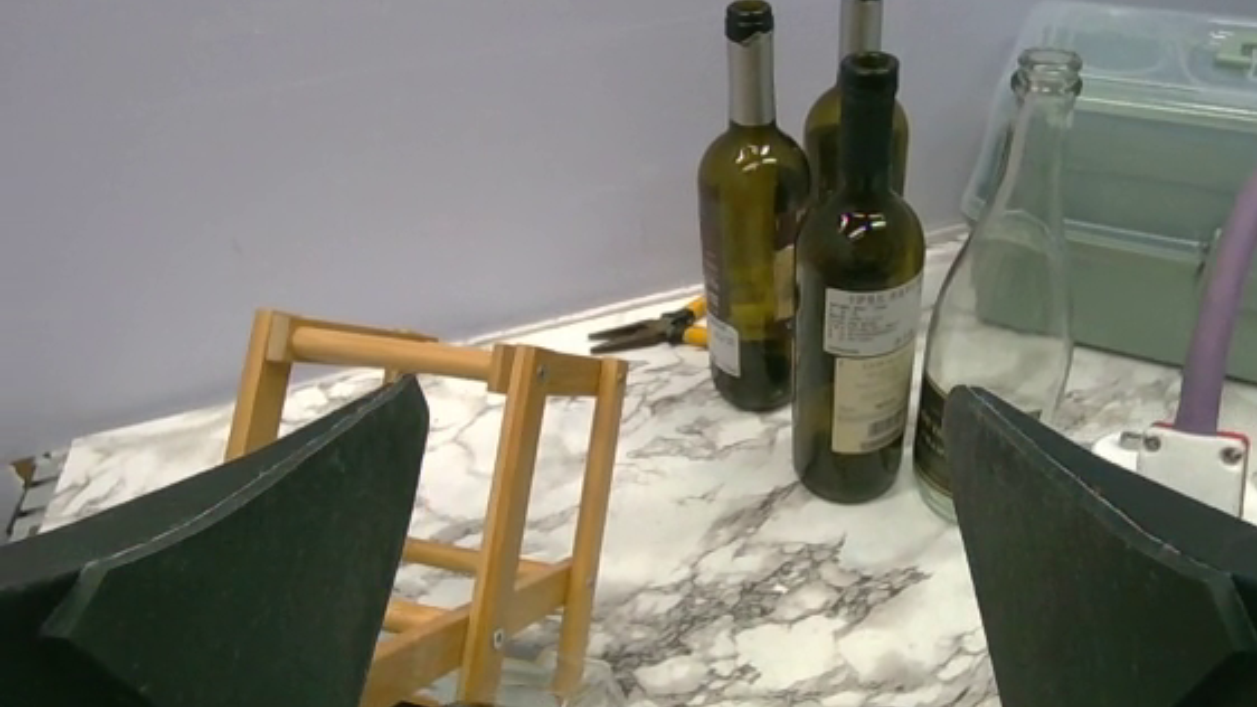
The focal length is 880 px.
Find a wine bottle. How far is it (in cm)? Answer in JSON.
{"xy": [752, 182], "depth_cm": 54.9}
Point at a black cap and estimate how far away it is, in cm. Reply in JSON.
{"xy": [748, 16], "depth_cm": 50.1}
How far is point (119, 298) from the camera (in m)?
0.635
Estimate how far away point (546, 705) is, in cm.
41.2
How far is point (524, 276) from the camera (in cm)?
73.4
